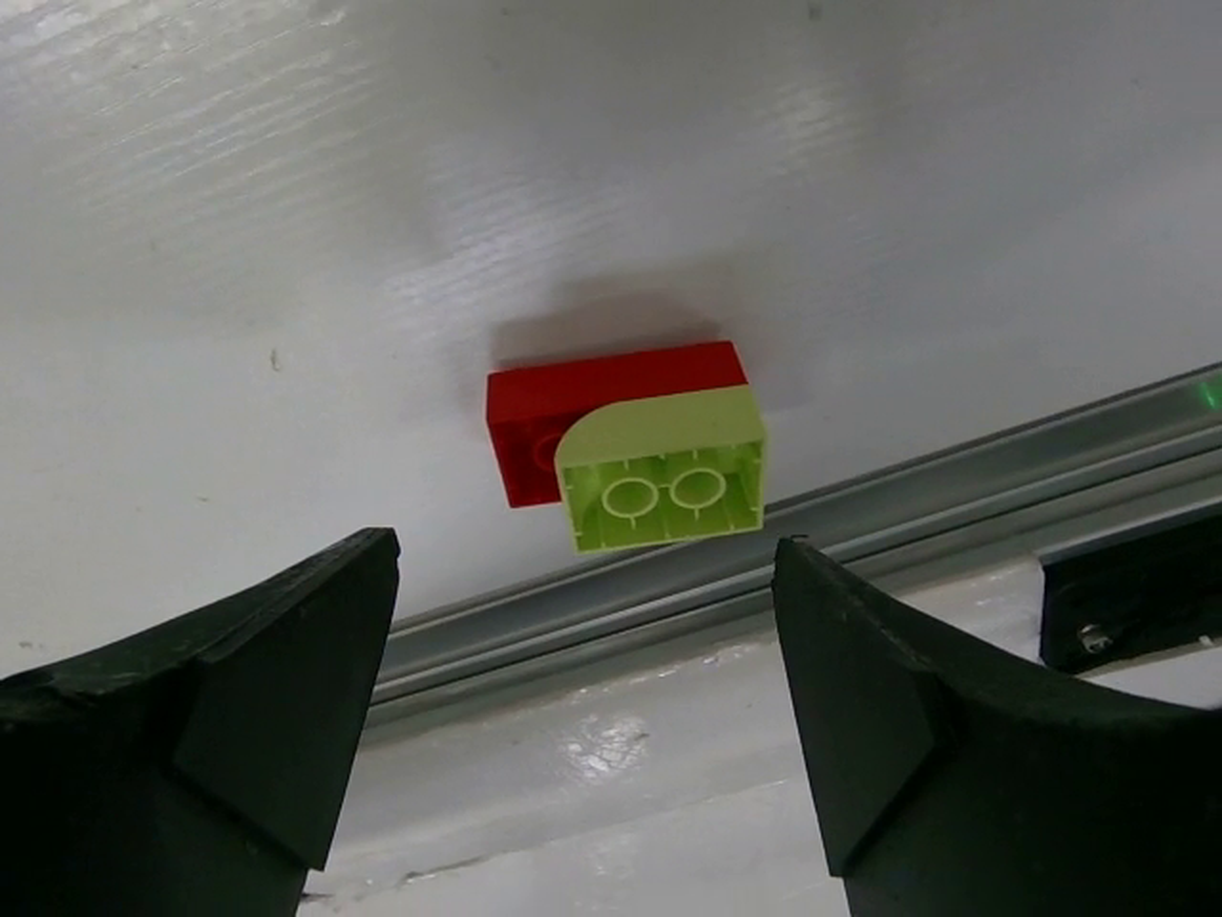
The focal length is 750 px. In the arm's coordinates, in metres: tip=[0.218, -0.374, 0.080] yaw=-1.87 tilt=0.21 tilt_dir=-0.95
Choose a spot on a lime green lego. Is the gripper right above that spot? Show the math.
Lime green lego: at (652, 469)
Going straight down, the gripper lands at: (568, 453)
Error right in the image ≈ 0.019 m
Error up in the image ≈ -0.006 m
Image right, in the arm's axes = (cos(yaw), sin(yaw)) = (cos(-1.87), sin(-1.87)) = (-0.295, -0.956)
Image up, in the arm's axes = (-sin(yaw), cos(yaw)) = (0.956, -0.295)
Move = error right × image right + error up × image up = 0.019 × (-0.295, -0.956) + (-0.006) × (0.956, -0.295) = (-0.011, -0.016) m
Target = tip + move = (0.218, -0.374) + (-0.011, -0.016) = (0.207, -0.390) m
Length of the move = √((-0.011)² + (-0.016)²) = 0.019 m
Lined up (within 0.02 m)? 0.019 < 0.02, so yes
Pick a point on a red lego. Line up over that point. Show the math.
Red lego: at (537, 402)
Going straight down, the gripper lands at: (568, 453)
Error right in the image ≈ -0.007 m
Error up in the image ≈ 0.002 m
Image right, in the arm's axes = (cos(yaw), sin(yaw)) = (cos(-1.87), sin(-1.87)) = (-0.295, -0.956)
Image up, in the arm's axes = (-sin(yaw), cos(yaw)) = (0.956, -0.295)
Move = error right × image right + error up × image up = -0.007 × (-0.295, -0.956) + 0.002 × (0.956, -0.295) = (0.004, 0.006) m
Target = tip + move = (0.218, -0.374) + (0.004, 0.006) = (0.222, -0.368) m
Length of the move = √(0.004² + 0.006²) = 0.007 m
Already lined up (within 0.02 m)? 0.007 < 0.02, so yes
